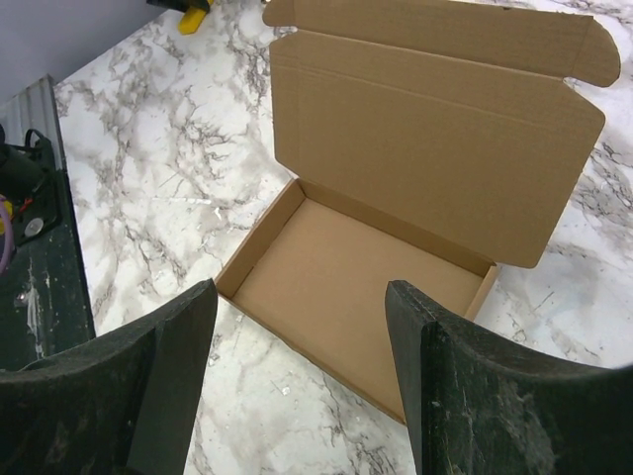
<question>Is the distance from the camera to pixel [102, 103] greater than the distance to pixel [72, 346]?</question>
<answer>yes</answer>
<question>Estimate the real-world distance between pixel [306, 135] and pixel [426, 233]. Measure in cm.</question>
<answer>It's about 13.3 cm.</answer>
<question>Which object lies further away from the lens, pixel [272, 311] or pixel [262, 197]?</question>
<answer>I think pixel [262, 197].</answer>
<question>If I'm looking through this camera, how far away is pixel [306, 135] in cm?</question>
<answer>I'd say 34.1 cm.</answer>
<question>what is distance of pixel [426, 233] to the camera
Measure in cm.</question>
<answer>Depth: 31.3 cm.</answer>
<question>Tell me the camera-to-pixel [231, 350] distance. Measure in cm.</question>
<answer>Pixel [231, 350] sits about 35.2 cm away.</answer>
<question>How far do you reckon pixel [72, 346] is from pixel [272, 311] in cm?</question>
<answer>23.4 cm or so.</answer>
